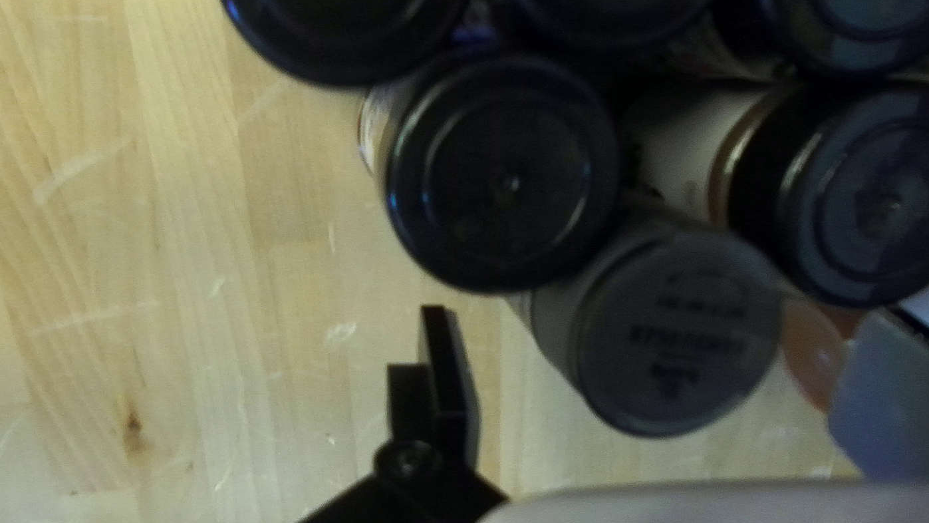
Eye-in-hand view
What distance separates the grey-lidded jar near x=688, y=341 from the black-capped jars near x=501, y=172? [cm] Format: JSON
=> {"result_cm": 5.0}
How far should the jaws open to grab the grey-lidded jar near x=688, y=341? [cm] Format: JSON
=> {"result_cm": 4.1}
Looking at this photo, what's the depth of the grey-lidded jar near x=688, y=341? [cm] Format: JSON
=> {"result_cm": 13.5}
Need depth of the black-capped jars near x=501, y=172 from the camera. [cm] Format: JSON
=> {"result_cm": 12.4}
